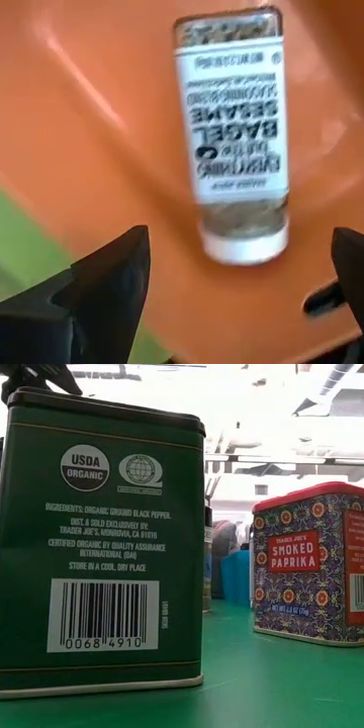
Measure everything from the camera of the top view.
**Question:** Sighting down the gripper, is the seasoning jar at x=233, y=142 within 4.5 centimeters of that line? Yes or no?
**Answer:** Yes

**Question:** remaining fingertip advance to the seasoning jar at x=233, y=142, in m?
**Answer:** That'd be 0.037 meters.

